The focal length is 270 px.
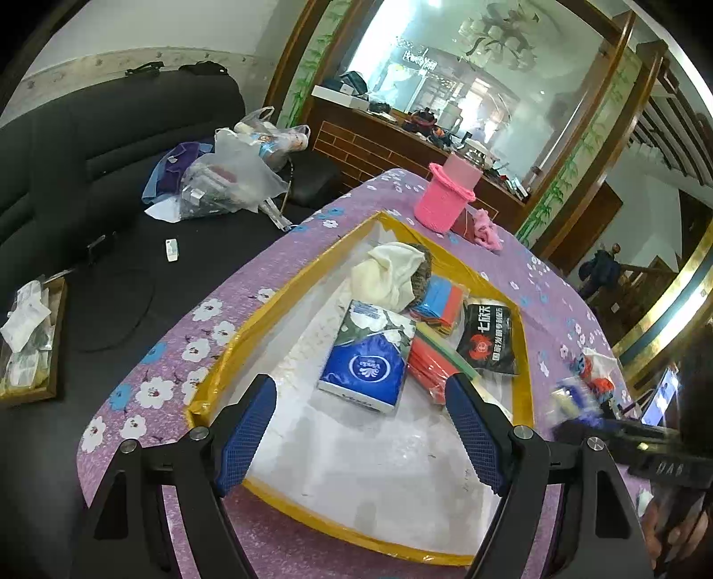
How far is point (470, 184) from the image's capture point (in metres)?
0.433

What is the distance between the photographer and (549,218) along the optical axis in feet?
4.156

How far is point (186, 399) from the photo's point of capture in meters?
0.142

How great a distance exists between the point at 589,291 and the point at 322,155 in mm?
3549

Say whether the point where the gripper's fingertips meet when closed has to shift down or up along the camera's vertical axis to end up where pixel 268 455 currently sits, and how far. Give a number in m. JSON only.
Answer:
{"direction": "down", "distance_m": 0.055}

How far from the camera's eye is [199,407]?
110 millimetres

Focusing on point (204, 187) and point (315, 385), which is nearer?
point (315, 385)

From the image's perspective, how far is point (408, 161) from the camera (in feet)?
3.795

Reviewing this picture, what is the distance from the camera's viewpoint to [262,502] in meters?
0.123

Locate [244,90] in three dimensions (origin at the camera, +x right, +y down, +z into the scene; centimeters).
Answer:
(-64.4, -118.6, 109.9)

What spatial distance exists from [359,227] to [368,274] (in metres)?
0.071

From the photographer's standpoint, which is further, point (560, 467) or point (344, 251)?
point (344, 251)

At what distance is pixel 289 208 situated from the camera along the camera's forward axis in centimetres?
103.1

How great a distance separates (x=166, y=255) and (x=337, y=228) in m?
0.567

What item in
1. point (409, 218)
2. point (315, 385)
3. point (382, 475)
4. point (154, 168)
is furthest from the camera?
point (154, 168)

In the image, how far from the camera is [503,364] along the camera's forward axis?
0.255 metres

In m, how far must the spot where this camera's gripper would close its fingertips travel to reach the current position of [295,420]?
0.068

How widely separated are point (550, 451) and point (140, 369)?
22.2 centimetres

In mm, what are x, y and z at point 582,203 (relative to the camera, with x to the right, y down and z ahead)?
(1169, -536, 1049)

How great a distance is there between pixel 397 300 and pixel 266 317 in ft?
0.416

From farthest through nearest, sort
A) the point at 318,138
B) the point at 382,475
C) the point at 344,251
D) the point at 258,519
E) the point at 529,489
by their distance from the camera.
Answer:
1. the point at 318,138
2. the point at 344,251
3. the point at 382,475
4. the point at 258,519
5. the point at 529,489

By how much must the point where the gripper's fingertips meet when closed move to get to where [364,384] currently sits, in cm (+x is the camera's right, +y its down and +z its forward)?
(0.3, 1.8, 5.0)

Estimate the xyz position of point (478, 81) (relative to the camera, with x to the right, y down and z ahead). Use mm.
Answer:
(625, -1184, 1016)

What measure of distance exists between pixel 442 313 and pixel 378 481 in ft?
0.599

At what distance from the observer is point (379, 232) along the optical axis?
0.358 meters

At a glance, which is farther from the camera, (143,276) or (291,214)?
(291,214)

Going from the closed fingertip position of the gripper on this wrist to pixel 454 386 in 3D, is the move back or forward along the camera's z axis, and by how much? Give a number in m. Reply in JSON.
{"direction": "back", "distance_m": 0.025}
